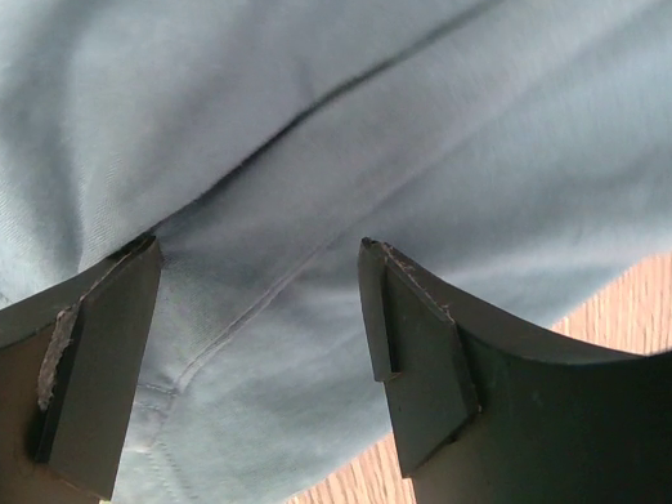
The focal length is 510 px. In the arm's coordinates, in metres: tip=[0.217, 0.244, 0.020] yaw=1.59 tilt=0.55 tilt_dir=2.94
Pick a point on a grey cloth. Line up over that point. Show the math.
Grey cloth: pixel (268, 77)
Where the gripper would land: (256, 254)
Gap right in the image ≈ 0.003 m
Gap up in the image ≈ 0.051 m
Image right, in the arm's axes = (cos(yaw), sin(yaw)) = (cos(1.59), sin(1.59)) = (-0.019, 1.000)
Image up, in the arm's axes = (-sin(yaw), cos(yaw)) = (-1.000, -0.019)
Move = gap right · image right + gap up · image up = 0.003 · (-0.019, 1.000) + 0.051 · (-1.000, -0.019) = (-0.051, 0.002) m
New position = tip + move = (0.217, 0.244) + (-0.051, 0.002) = (0.166, 0.246) m
Length of the move = √((-0.051)² + 0.002²) = 0.051 m
Lined up before the move (within 0.02 m)? 0.051 ≥ 0.02, so no
